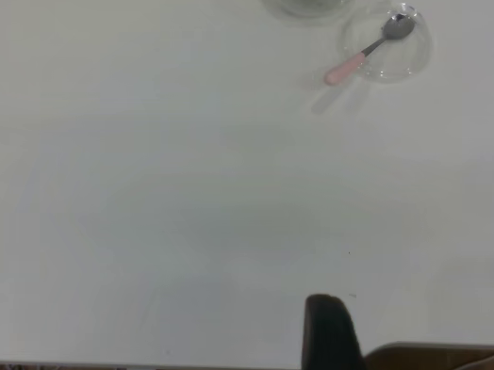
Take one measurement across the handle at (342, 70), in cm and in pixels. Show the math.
Physical span ≈ 4.8 cm
Opposite edges: (325, 82), (365, 56)
Apparent span = sqrt((365 - 325)^2 + (82 - 56)^2) = 48 px
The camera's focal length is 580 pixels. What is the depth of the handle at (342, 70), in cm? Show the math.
Depth = focal length * physical span / apparent span = 580 * 4.8 / 48 = 58.0 cm
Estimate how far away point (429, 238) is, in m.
0.488
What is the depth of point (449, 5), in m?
0.596
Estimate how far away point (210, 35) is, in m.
0.585
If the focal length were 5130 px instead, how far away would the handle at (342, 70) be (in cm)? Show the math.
Depth = focal length * physical span / apparent span = 5130 * 4.8 / 48 = 513.0 cm
